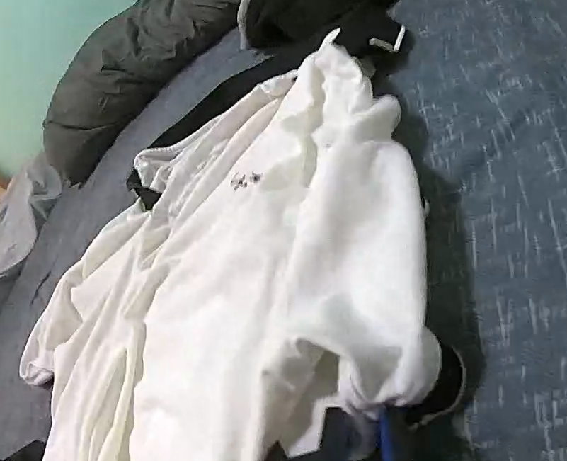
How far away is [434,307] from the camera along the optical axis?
0.14 m

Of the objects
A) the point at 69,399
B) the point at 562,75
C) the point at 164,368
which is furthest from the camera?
the point at 69,399

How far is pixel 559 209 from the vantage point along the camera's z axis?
0.13m

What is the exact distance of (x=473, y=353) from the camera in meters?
0.12

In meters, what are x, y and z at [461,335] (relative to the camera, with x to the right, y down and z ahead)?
(0.057, 0.033, 0.129)

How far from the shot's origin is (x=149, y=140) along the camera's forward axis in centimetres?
66.1

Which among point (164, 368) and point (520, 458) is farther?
point (164, 368)

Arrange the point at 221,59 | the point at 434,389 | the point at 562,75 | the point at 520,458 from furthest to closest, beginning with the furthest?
the point at 221,59 → the point at 562,75 → the point at 434,389 → the point at 520,458

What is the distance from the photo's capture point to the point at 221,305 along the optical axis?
19.6cm

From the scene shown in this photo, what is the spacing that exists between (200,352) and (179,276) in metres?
0.07

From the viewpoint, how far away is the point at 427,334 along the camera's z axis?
4.33 inches

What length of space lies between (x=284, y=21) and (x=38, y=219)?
3.450ft

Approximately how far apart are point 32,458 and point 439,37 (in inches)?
18.54

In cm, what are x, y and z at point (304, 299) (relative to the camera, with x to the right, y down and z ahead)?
(0.6, 2.1, 13.0)

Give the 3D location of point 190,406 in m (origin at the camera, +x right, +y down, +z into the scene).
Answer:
(-0.041, 0.072, 0.171)

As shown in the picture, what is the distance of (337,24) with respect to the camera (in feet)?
1.12

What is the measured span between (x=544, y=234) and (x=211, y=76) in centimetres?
58.2

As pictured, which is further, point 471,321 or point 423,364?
point 471,321

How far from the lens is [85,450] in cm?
20.8

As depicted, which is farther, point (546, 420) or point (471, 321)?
point (471, 321)

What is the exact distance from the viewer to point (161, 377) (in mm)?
204

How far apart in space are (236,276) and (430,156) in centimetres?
10.4

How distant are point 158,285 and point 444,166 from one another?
0.18 metres
